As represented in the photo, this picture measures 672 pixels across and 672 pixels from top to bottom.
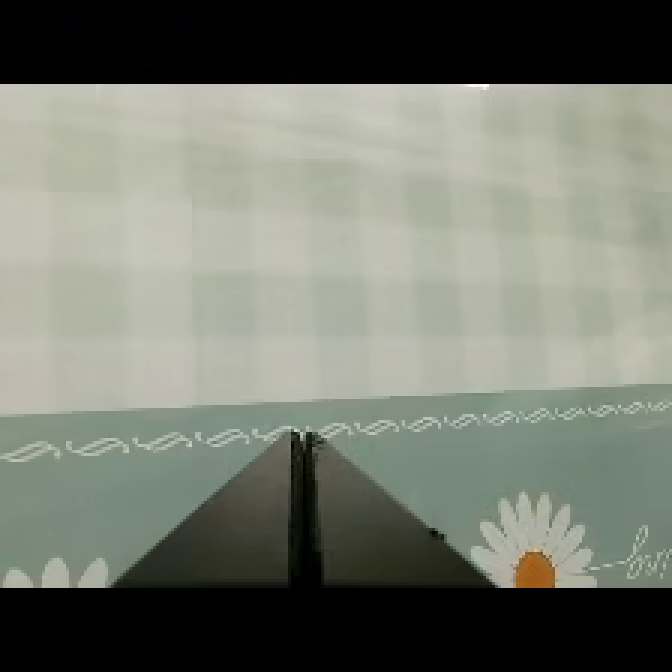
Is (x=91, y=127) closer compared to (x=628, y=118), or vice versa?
(x=91, y=127)

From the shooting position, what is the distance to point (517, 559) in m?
0.482

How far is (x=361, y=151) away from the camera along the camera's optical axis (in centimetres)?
47.3

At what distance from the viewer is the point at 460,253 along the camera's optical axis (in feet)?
1.636

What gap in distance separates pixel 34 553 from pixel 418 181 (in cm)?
33.0

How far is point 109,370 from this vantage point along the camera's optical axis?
0.376 metres

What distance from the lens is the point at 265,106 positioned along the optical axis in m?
0.445

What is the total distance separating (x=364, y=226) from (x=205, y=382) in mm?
150

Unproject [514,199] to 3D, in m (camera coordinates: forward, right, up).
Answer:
(0.530, 0.148, 0.109)

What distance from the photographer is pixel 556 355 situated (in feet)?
1.724

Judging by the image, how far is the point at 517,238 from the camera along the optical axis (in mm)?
525

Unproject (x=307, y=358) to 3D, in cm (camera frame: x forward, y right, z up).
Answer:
(43.1, -0.3, -0.6)

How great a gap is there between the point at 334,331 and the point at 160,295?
10.9 centimetres

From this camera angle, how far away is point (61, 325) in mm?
368

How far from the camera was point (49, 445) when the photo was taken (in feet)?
1.169

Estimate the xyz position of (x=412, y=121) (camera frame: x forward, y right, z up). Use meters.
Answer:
(0.498, 0.069, 0.156)

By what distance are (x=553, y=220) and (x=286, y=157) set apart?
0.732 feet

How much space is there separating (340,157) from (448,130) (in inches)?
3.80

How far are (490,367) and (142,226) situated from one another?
250 millimetres
